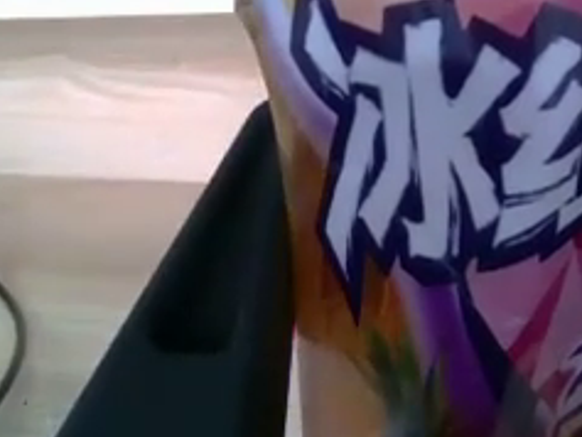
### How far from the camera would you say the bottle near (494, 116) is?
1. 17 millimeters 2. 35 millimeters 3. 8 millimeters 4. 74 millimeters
4

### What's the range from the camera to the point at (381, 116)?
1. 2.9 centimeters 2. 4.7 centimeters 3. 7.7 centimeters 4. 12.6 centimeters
3

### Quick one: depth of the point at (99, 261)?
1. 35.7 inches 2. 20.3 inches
2

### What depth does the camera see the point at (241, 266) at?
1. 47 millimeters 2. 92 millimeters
2

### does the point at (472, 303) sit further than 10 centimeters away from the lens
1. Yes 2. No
2

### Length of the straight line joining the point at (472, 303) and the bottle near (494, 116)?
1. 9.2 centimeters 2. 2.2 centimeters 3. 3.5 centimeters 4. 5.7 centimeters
2

